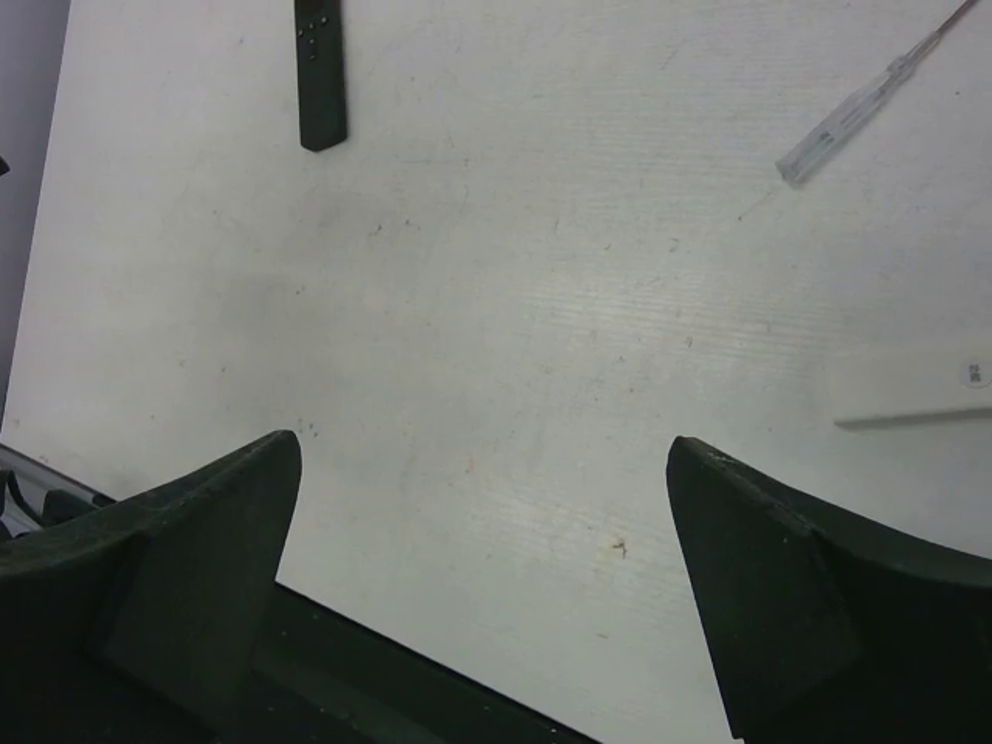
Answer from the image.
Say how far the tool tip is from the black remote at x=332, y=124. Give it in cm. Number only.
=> 36.6
